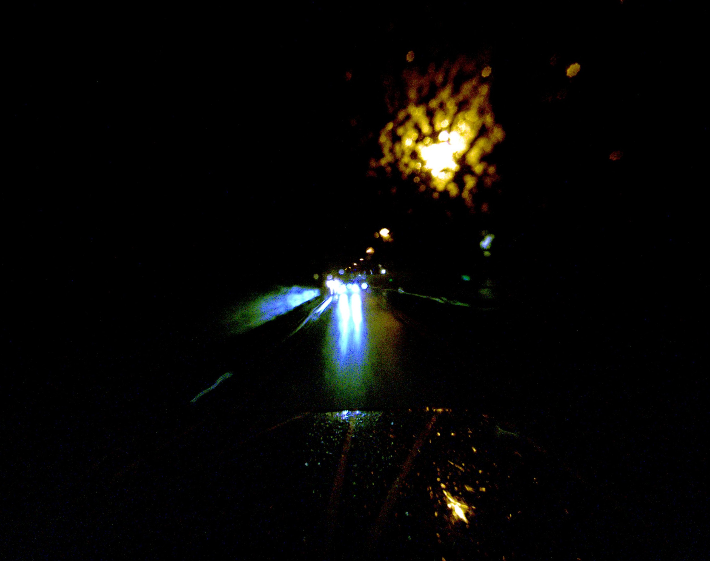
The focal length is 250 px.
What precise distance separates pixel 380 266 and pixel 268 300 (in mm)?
40532

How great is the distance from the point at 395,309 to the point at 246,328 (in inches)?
313

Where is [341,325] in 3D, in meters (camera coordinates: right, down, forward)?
(-0.54, 1.57, 9.37)

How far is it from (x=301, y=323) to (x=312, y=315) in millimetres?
1810

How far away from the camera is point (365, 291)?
3250 centimetres

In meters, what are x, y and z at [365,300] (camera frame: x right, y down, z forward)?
(0.75, 1.38, 19.79)

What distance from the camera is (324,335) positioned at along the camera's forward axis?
25.1ft

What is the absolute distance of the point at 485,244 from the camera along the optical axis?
41.8 ft

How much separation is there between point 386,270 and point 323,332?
37038 mm

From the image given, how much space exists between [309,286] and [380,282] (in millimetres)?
32371

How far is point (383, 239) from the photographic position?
70.8 feet

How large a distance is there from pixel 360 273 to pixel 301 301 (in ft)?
205

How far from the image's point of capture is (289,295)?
12450 mm

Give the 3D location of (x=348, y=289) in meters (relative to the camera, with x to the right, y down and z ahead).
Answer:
(-0.99, 0.74, 29.06)

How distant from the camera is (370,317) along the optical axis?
1100 centimetres

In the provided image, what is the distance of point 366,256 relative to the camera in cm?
3717

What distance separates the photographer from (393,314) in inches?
453

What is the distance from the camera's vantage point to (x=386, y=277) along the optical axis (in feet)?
147
